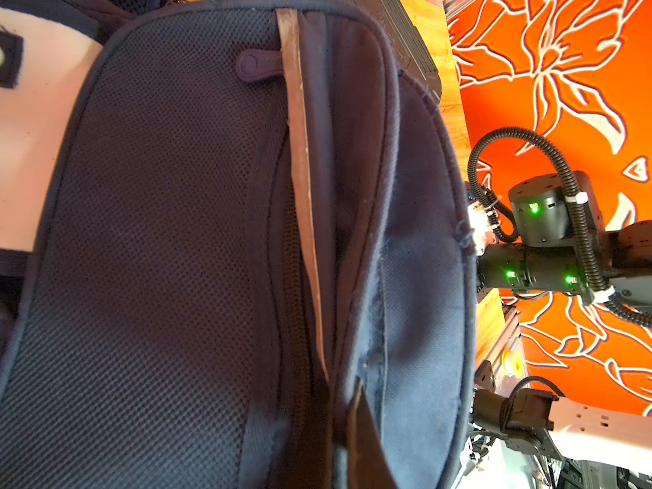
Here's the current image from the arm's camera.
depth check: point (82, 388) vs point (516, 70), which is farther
point (516, 70)

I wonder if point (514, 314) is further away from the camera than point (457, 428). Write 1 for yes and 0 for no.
1

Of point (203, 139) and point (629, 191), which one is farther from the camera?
point (629, 191)

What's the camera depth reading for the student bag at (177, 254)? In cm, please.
10.9

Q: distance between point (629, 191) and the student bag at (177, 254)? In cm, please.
76.8

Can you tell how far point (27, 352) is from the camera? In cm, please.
10.3

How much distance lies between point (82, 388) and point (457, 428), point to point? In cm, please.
13.5

